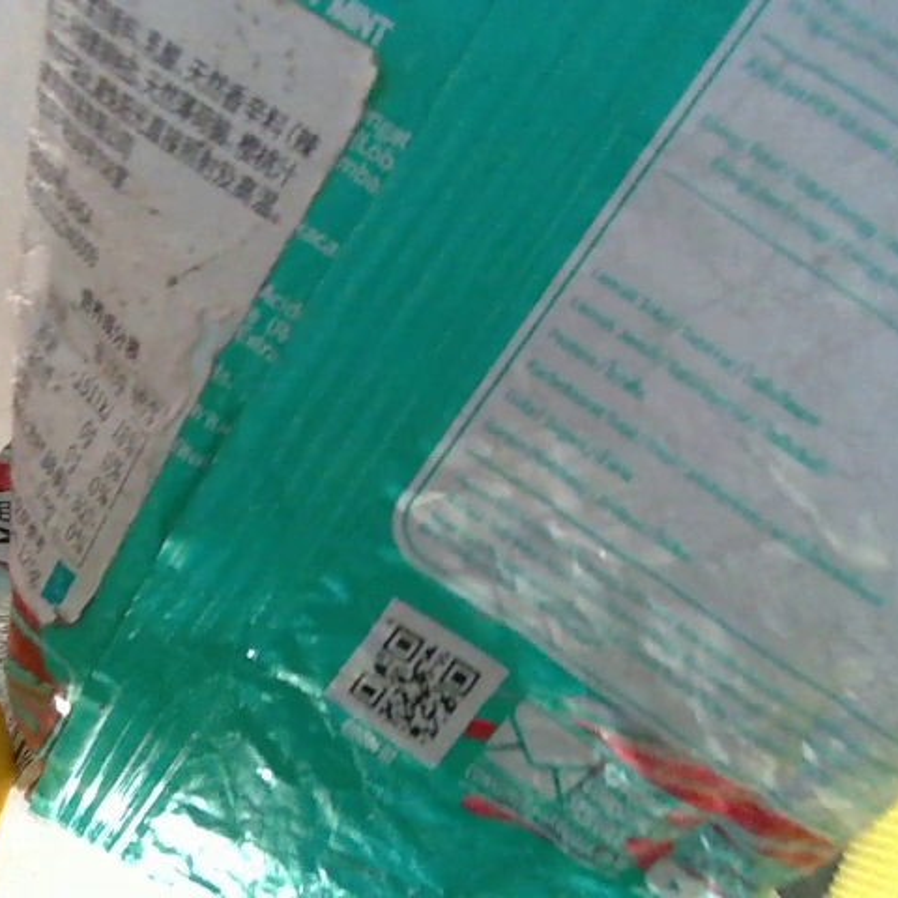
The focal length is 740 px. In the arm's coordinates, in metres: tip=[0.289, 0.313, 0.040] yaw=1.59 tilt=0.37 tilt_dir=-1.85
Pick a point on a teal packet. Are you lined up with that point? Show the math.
Teal packet: pixel (521, 431)
Going straight down, the gripper lands at: (371, 728)
Offset right in the picture ~ 0.019 m
Offset up in the picture ~ 0.047 m
Picture right, in the arm's axes = (cos(yaw), sin(yaw)) = (cos(1.59), sin(1.59)) = (-0.019, 1.000)
Picture up, in the arm's axes = (-sin(yaw), cos(yaw)) = (-1.000, -0.019)
Move = offset right * picture right + offset up * picture up = 0.019 * (-0.019, 1.000) + 0.047 * (-1.000, -0.019) = (-0.047, 0.018) m
Target = tip + move = (0.289, 0.313) + (-0.047, 0.018) = (0.242, 0.331) m
Length of the move = sqrt((-0.047)**2 + 0.018**2) = 0.050 m
Lined up (within 0.02 m)? 0.050 >= 0.02, so no
